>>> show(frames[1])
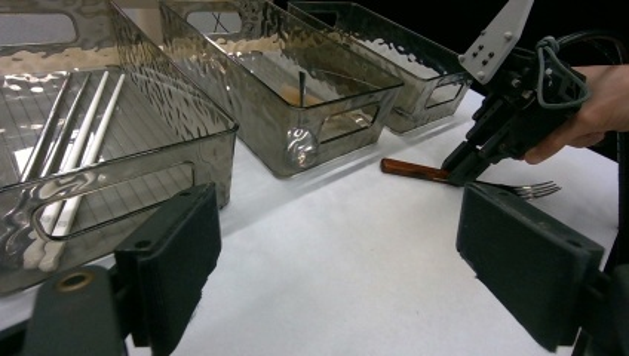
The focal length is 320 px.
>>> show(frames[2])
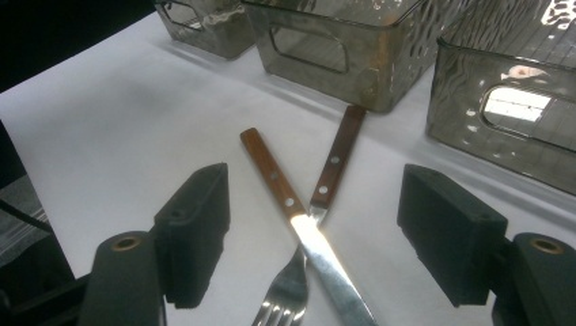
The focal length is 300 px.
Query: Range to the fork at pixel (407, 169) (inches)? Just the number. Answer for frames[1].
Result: 13.5
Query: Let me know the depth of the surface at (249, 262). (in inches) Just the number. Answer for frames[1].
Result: 9.0
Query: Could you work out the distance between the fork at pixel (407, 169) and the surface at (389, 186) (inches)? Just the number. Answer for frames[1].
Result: 1.2
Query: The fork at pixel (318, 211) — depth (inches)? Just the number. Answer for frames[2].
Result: 7.7
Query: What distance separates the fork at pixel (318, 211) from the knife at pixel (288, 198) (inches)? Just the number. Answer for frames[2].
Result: 0.9
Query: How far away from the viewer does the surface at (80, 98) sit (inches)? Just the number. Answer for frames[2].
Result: 14.7
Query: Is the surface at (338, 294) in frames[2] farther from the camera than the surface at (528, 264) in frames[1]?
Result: yes
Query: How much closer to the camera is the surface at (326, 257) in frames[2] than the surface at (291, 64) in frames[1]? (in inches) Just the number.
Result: 11.3
